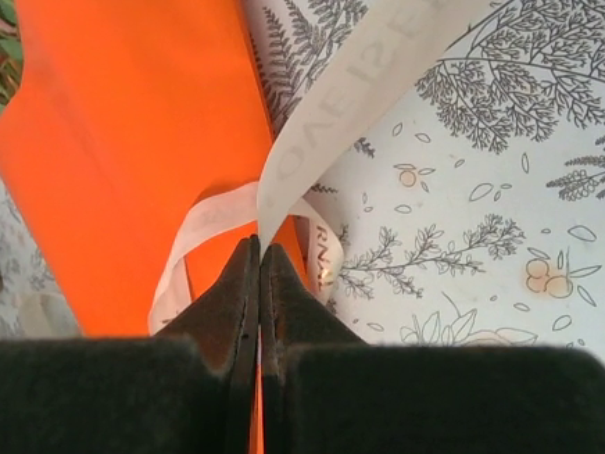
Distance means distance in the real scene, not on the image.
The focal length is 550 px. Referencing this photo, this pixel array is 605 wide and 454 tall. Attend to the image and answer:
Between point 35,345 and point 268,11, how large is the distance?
0.831 feet

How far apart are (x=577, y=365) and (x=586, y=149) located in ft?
0.59

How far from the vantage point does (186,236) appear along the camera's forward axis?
26.3 cm

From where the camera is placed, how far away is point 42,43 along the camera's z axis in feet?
0.96

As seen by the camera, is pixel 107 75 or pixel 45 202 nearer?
pixel 107 75

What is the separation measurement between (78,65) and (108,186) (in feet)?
0.24

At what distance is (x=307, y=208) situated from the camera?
26.0 cm

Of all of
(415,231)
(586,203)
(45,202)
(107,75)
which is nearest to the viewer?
(586,203)

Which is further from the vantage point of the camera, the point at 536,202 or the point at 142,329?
the point at 142,329

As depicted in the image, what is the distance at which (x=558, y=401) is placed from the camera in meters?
0.03

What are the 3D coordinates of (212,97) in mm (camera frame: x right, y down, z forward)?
(-43, -62, 255)

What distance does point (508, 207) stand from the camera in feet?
0.71

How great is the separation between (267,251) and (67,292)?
0.32 metres

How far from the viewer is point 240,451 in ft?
0.20

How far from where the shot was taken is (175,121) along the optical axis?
0.27m

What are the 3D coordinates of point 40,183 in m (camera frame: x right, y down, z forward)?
(-0.190, -0.031, 0.382)

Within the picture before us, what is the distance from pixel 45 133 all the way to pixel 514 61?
29.3cm

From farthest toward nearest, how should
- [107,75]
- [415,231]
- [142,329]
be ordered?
[142,329]
[107,75]
[415,231]

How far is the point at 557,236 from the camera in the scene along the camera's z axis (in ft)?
0.68

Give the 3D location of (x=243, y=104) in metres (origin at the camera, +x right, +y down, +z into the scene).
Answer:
(-0.028, -0.057, 0.252)

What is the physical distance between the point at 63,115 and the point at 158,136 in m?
0.10

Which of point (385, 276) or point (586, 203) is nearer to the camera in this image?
point (586, 203)

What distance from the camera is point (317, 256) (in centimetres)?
26.8
